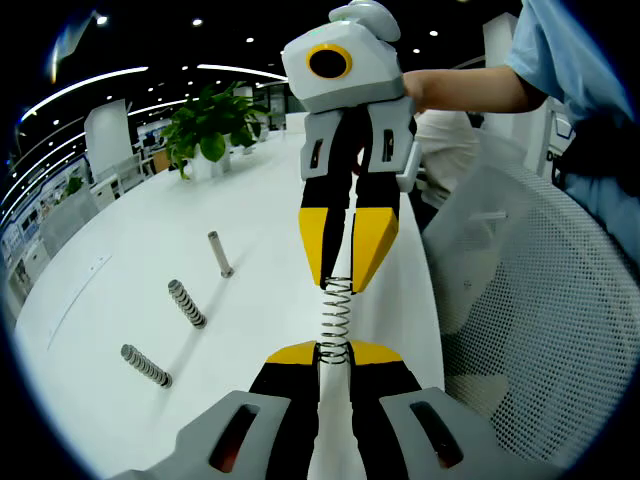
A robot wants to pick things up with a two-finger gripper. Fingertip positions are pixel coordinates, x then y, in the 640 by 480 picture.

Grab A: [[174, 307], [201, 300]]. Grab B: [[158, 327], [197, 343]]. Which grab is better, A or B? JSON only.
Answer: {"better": "A", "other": "misses"}

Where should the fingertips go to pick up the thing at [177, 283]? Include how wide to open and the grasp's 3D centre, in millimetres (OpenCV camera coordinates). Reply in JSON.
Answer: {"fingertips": [[168, 302], [209, 308]], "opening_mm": 56, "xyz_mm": [-136, 60, 165]}

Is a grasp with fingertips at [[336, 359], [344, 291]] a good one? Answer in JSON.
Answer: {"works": true}

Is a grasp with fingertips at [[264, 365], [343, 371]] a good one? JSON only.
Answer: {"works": false, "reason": "misses"}

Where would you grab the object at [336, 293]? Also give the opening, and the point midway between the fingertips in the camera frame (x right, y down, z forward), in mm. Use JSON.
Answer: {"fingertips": [[296, 313], [376, 324]], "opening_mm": 57, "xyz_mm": [4, 53, 142]}

